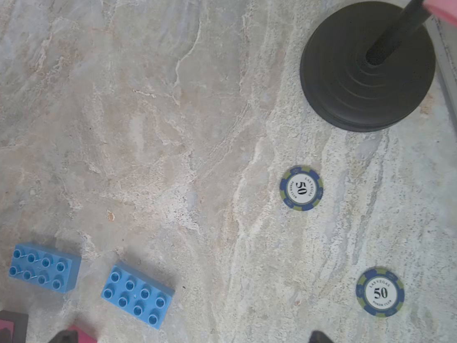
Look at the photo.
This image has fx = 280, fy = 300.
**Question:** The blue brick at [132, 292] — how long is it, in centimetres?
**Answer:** 6

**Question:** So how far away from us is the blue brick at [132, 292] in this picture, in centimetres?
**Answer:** 27

